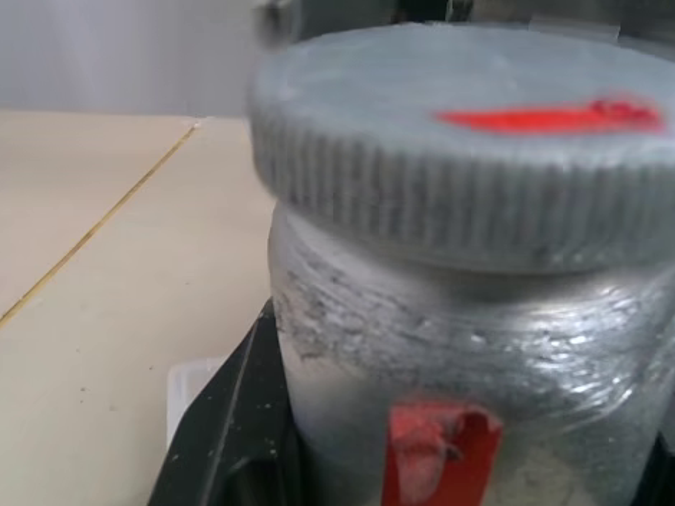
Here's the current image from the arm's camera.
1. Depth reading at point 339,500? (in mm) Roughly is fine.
61
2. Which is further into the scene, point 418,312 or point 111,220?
point 111,220
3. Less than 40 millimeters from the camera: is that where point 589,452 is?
No
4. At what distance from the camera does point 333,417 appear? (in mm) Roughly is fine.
58
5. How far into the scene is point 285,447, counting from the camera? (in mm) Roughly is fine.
61
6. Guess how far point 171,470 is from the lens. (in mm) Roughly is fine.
59
